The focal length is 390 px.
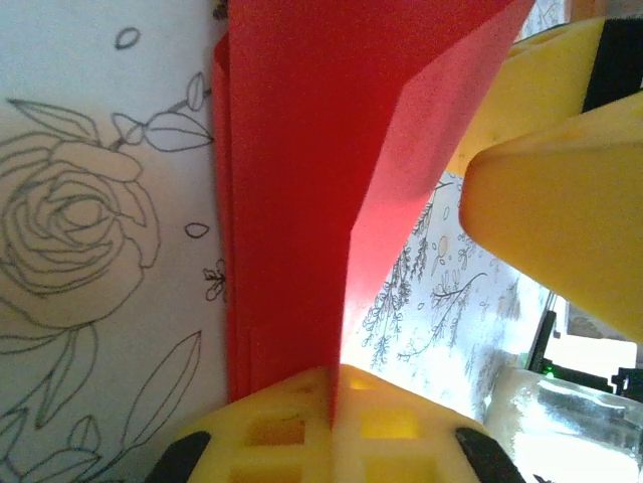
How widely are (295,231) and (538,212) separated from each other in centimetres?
3.9

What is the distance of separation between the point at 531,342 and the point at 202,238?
0.42m

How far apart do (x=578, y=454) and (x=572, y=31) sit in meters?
0.25

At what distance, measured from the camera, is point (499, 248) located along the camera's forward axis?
0.07m

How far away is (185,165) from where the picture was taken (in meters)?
0.06

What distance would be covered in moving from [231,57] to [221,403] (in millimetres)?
63

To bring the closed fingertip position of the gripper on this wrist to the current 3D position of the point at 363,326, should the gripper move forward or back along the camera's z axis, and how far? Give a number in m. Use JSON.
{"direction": "forward", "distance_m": 0.023}

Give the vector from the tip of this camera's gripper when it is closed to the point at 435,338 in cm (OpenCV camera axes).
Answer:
(4.6, 0.7, 7.5)

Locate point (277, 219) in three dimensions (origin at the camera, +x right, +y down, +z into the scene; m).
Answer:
(-0.008, -0.004, 0.068)

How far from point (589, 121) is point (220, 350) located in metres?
0.07

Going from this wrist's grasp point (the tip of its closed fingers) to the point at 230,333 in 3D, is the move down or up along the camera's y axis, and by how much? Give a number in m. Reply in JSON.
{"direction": "up", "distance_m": 0.017}

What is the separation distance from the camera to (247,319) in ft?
0.25

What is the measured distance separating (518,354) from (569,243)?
0.33m

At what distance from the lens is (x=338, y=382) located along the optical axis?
0.236ft

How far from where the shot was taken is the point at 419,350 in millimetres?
156

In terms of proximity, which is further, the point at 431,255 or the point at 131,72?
the point at 431,255

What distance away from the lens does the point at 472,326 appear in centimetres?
21.4

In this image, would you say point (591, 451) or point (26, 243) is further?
point (591, 451)

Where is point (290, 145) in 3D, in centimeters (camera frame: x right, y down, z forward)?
(-0.6, -1.6, 6.4)

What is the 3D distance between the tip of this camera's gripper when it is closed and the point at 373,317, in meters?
0.03

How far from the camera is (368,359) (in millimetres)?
122

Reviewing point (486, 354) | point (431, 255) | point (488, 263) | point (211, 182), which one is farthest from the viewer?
point (486, 354)

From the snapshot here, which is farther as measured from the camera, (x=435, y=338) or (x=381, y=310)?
(x=435, y=338)

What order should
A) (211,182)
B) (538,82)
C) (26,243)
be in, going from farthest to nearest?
1. (538,82)
2. (211,182)
3. (26,243)

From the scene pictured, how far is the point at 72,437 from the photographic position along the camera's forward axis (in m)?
0.06

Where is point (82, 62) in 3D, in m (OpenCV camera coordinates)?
(-0.032, -0.023, 0.051)

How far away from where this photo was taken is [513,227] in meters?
0.06
